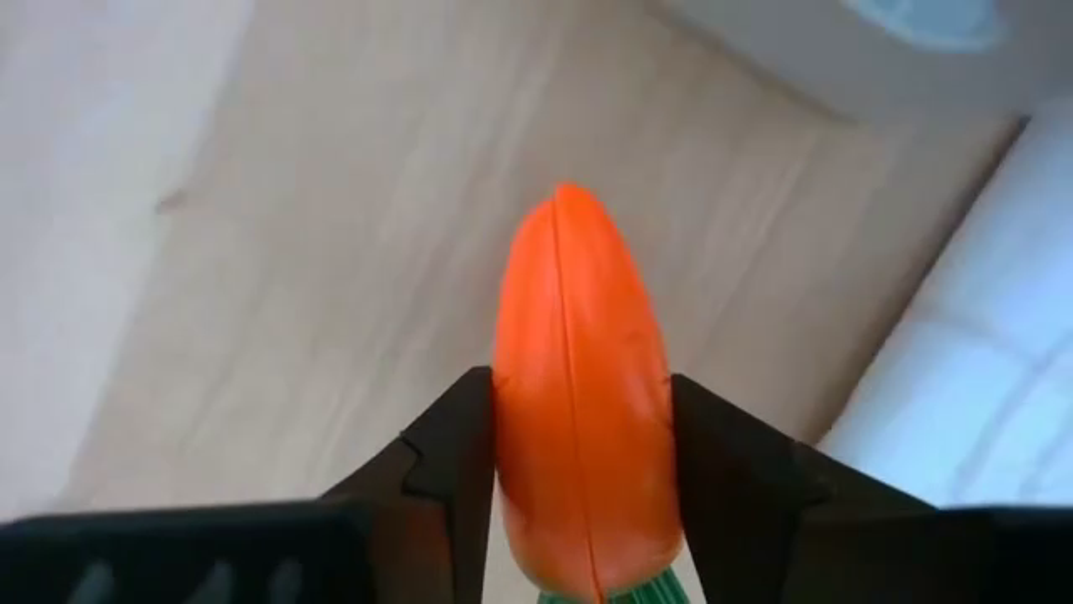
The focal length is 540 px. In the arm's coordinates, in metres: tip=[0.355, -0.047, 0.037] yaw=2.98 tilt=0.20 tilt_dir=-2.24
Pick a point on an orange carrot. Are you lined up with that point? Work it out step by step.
Orange carrot: pixel (579, 395)
Where the gripper would land: (591, 402)
Gap right in the picture ≈ -0.005 m
Gap up in the picture ≈ 0.007 m
Picture right, in the arm's axes = (cos(yaw), sin(yaw)) = (cos(2.98), sin(2.98)) = (-0.987, 0.161)
Picture up, in the arm's axes = (-sin(yaw), cos(yaw)) = (-0.161, -0.987)
Move = gap right × picture right + gap up × picture up = -0.005 × (-0.987, 0.161) + 0.007 × (-0.161, -0.987) = (0.004, -0.008) m
New position = tip + move = (0.355, -0.047) + (0.004, -0.008) = (0.359, -0.055) m
Length of the move = √(0.004² + (-0.008)²) = 0.009 m
Lined up (within 0.02 m)? 0.009 < 0.02, so yes
